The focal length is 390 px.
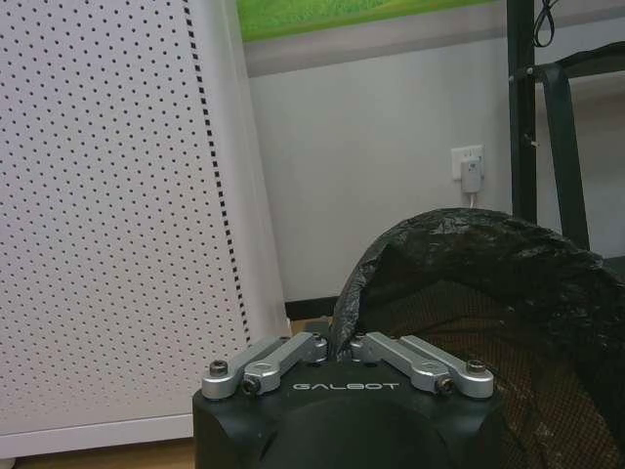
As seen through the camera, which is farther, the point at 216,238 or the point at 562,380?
the point at 216,238

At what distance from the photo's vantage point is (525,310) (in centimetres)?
27.1

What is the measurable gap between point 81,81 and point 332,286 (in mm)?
785

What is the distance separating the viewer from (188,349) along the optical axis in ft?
1.906

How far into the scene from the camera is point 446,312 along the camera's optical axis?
0.269 metres

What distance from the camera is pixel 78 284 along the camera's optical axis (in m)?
0.560

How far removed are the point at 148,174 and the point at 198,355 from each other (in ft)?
0.905

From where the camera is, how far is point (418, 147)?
1.009 metres

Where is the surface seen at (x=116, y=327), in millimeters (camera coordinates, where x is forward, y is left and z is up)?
(574, 295, -129)

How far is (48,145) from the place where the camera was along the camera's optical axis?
0.516m

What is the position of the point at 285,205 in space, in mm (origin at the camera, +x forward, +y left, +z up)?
(1058, 75, 99)

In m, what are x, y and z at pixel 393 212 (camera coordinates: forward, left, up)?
(1.052, -0.219, 0.080)

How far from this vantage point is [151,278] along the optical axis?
557 millimetres

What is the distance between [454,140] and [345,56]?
14.00 inches

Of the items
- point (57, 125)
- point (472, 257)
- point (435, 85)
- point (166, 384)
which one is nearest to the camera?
point (472, 257)

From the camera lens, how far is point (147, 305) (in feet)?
1.856

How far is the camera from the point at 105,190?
1.733ft

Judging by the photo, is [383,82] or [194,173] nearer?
[194,173]

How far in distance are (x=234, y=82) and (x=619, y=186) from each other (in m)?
1.038

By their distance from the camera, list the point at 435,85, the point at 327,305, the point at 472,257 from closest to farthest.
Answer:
the point at 472,257 < the point at 435,85 < the point at 327,305

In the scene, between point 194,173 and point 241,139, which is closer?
point 194,173

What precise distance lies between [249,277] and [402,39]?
746 millimetres

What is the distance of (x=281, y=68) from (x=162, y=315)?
2.291ft
